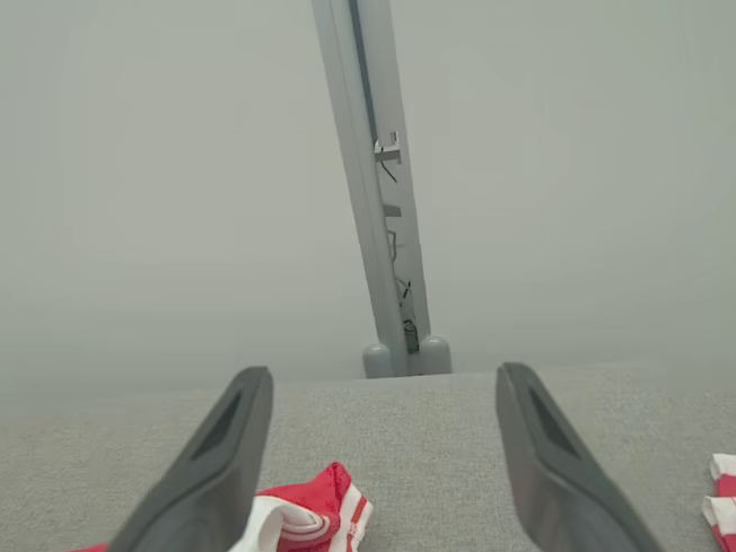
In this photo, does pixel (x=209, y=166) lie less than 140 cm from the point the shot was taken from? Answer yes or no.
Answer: yes
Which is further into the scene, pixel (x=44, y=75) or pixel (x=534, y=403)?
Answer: pixel (x=44, y=75)
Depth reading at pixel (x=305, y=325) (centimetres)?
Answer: 74.4
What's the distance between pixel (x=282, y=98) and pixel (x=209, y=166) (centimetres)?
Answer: 12.0
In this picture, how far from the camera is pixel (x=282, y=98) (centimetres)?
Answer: 63.2
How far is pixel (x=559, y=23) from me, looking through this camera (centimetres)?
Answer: 57.2
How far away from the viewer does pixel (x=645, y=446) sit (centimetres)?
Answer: 31.6
